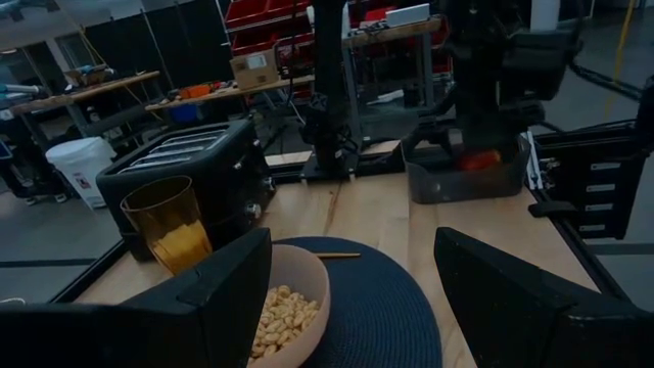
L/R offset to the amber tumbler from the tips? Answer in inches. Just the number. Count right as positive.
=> -8.8
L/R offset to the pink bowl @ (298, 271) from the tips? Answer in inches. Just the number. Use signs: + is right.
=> -1.9
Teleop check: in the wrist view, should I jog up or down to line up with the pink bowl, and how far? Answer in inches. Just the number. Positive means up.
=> -7.3
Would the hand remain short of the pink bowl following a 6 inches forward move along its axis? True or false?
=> True.
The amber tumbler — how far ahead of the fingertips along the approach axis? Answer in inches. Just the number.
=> 11.2
